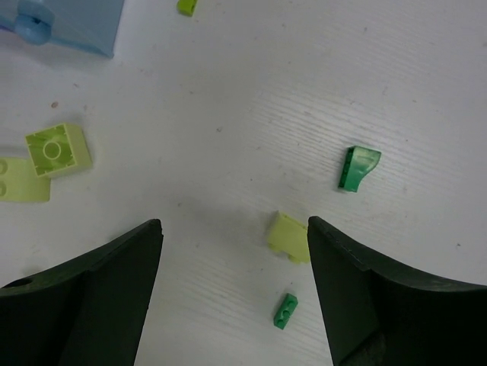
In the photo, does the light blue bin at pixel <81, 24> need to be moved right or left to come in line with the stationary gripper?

right

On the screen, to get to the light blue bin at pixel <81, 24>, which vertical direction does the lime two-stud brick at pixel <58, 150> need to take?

up

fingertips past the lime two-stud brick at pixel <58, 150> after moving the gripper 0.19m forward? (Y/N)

Y

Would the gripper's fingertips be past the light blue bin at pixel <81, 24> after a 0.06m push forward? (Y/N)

N

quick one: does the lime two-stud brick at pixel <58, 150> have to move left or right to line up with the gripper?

right

